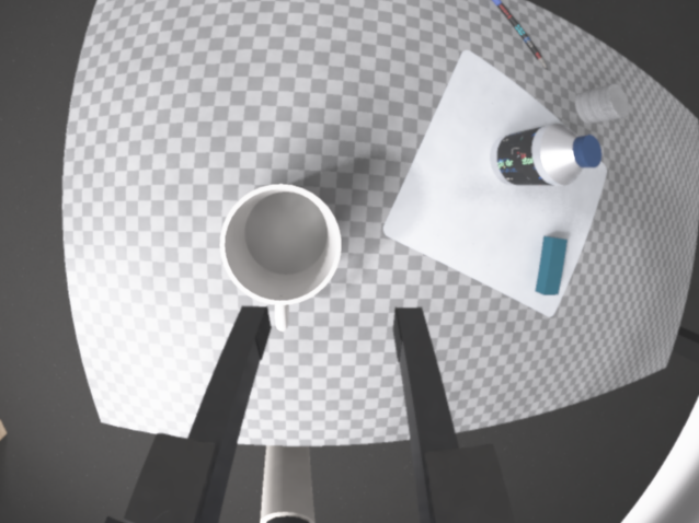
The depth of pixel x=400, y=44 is 30 centimeters.
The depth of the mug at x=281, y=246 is 32 centimeters.
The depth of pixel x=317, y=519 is 129 centimeters.
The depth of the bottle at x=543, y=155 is 25 centimeters.
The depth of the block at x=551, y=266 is 36 centimeters.
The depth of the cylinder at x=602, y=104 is 30 centimeters.
